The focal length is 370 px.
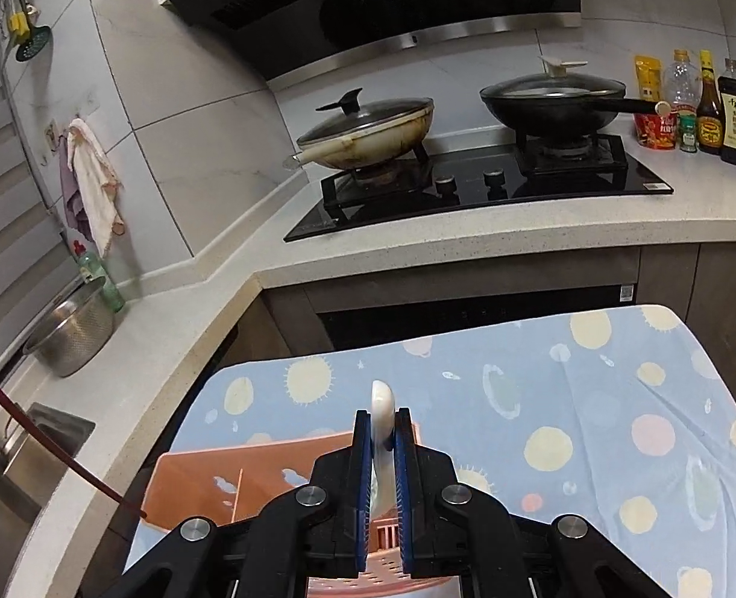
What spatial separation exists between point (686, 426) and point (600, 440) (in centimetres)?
9.6

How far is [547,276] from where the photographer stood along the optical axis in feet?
1.77

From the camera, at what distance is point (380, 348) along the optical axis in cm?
43.1

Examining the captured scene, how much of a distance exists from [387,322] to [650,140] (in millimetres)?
792

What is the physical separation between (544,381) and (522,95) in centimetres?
52.6

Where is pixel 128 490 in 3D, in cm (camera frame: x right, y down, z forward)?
(-31.5, 23.8, 36.4)

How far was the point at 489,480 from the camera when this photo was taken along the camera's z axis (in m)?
0.28

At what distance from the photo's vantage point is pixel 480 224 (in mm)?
549

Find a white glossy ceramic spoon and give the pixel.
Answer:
(382, 425)

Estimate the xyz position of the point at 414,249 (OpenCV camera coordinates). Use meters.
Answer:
(0.070, -0.075, 0.566)

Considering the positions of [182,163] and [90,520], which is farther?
[182,163]

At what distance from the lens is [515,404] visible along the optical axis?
33.8cm

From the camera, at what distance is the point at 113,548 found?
31.2 centimetres

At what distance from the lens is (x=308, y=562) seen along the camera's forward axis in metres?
0.06

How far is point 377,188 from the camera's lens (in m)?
0.80

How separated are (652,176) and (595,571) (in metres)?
0.74

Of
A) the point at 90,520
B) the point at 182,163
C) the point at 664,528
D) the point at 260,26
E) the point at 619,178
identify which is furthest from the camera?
the point at 260,26
